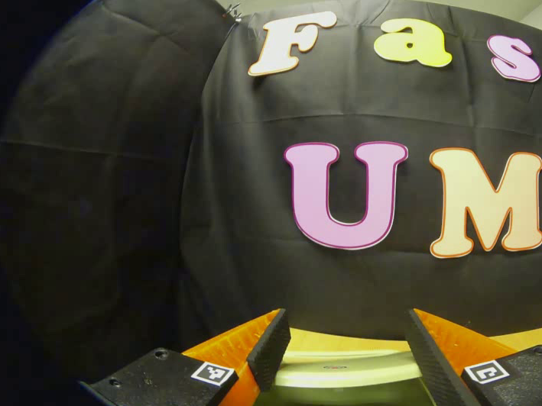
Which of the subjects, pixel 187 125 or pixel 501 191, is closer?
pixel 501 191

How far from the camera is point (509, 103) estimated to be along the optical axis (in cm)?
35.6

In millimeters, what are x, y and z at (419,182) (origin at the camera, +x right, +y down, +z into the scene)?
(335, -55, 482)

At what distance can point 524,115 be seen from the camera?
1.099ft

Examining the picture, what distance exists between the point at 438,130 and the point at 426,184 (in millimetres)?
157

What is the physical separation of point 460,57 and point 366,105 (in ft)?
1.14

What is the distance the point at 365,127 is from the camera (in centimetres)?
53.4

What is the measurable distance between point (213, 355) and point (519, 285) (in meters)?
0.73

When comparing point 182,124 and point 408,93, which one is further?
point 182,124

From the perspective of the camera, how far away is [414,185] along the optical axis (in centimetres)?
48.8

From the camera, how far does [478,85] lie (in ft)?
1.30

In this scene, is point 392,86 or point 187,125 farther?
point 187,125

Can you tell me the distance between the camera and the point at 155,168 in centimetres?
60.4

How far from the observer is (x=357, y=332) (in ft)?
1.99

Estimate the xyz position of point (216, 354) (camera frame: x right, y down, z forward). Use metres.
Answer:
(-0.033, 0.079, 0.094)

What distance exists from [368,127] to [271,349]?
0.57 metres

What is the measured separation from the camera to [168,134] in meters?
0.63

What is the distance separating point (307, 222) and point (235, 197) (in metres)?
0.24

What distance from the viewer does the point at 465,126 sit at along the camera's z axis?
42.5cm

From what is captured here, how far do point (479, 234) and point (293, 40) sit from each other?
2.755ft

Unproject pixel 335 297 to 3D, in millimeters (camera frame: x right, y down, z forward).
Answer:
(164, 300, 618)
